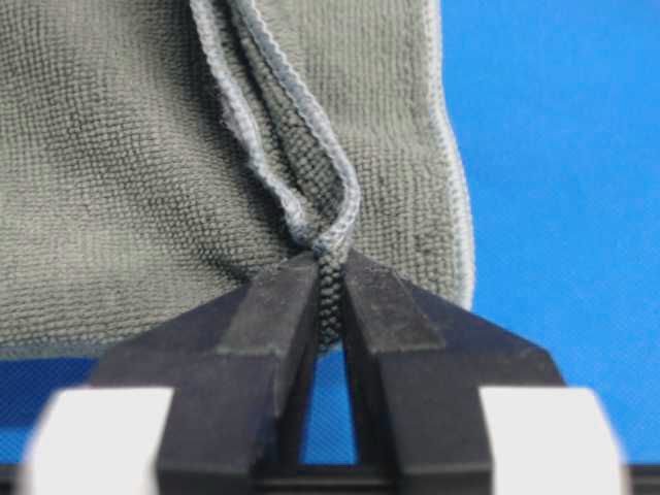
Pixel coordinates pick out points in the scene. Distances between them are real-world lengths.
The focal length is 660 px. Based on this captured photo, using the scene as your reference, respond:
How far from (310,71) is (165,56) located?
0.131 ft

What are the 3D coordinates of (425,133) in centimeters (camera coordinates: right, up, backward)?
(2.8, 2.8, -16.8)

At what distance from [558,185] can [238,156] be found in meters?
0.100

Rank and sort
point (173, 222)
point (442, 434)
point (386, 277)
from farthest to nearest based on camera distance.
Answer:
1. point (173, 222)
2. point (386, 277)
3. point (442, 434)

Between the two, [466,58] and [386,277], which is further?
[466,58]

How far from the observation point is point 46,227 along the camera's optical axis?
17.2 cm

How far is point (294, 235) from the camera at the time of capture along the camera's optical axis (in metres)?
0.162

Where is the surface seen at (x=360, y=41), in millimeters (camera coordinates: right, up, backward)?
(11, 53, -173)

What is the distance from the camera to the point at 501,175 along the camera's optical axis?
0.654 ft

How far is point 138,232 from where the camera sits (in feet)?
0.559

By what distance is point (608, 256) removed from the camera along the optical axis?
7.90 inches

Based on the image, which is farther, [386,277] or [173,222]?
[173,222]

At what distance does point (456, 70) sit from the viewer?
0.661ft

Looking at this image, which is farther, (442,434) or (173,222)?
(173,222)

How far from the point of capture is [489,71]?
0.203 meters

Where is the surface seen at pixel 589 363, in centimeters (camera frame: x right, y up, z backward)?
(8.0, -3.6, -19.4)

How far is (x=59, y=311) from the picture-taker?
0.164 m

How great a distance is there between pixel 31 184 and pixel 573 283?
6.23 inches

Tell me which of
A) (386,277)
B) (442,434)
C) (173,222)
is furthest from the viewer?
(173,222)

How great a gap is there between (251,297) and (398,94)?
0.275ft

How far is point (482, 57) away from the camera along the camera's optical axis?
0.667 ft

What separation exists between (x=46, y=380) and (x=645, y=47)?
21.0 cm

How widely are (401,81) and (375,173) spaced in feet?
0.090
